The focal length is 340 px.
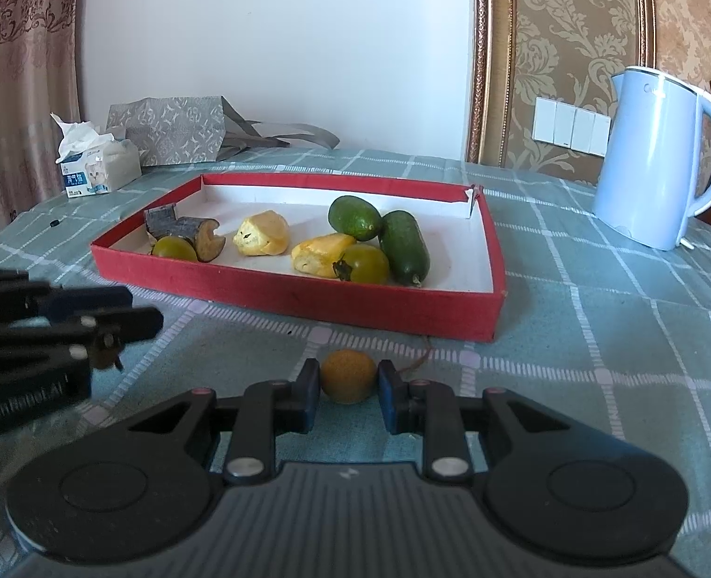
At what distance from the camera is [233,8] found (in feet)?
2.050

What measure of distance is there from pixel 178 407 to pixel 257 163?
0.530m

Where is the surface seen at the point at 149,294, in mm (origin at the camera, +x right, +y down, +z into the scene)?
(-158, 5, 235)

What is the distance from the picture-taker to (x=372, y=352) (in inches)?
7.67

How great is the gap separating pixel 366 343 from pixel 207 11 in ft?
3.124

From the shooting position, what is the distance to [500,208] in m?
0.395

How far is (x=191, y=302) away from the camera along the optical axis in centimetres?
22.9

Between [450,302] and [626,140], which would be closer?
[450,302]

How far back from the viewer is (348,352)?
14.2cm

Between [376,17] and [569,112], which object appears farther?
[376,17]

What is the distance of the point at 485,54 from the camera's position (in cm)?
51.3

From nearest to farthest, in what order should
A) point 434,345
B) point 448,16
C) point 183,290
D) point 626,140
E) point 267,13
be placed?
point 434,345 → point 183,290 → point 626,140 → point 448,16 → point 267,13

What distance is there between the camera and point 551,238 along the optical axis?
1.081ft

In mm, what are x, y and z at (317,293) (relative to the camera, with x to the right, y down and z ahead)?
(-22, 3, 200)

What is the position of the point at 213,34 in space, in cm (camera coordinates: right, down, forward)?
(-36.2, -65.7, 67.1)

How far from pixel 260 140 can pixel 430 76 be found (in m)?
0.390

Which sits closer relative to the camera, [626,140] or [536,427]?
[536,427]

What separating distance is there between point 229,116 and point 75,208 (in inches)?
11.90

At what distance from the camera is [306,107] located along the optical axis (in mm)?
748

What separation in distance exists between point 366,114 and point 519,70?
358 mm

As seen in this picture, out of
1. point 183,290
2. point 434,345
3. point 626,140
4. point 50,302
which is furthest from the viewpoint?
point 626,140

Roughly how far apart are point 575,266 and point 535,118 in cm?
44.1

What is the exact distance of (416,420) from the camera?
0.314ft
